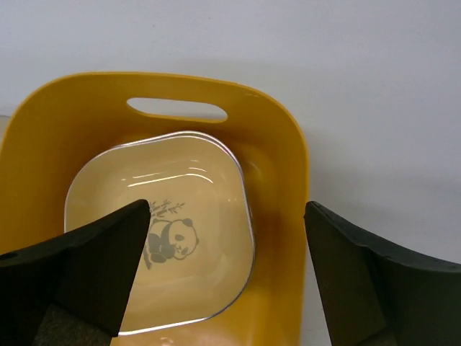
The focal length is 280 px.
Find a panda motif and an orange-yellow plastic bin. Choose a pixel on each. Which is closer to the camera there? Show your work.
Panda motif: at (171, 239), depth ≈ 24.7 cm
Orange-yellow plastic bin: at (79, 115), depth ≈ 22.4 cm
Comparison: 22.4 < 24.7
Closer: orange-yellow plastic bin
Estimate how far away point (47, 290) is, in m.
0.070
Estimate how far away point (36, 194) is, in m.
0.217
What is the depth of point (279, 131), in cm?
20.5
